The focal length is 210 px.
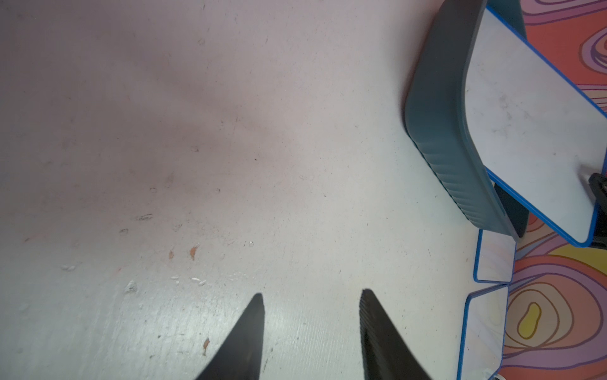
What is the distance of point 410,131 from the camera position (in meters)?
0.26

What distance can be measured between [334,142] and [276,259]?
0.11 meters

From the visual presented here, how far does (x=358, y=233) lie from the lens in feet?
0.75

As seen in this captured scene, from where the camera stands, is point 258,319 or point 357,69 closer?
point 258,319

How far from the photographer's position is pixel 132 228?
12.0 cm

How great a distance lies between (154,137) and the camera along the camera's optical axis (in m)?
0.12

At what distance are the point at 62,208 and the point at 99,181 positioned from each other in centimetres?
1.9

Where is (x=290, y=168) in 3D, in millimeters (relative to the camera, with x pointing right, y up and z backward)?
(-11, 14, -177)

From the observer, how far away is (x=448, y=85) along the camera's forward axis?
21.1cm

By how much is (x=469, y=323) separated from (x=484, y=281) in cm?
9.5

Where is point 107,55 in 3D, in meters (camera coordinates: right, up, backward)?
(-0.104, 0.065, -0.111)

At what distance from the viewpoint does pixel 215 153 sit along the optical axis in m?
0.14

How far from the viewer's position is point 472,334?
436mm

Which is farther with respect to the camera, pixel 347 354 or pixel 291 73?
pixel 347 354

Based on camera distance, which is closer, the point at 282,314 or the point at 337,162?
the point at 282,314

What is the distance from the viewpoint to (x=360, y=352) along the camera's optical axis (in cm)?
23.9

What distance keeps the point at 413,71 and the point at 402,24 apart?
0.171 feet

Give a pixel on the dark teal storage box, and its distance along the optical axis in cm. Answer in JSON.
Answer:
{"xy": [437, 114], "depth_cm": 22.1}
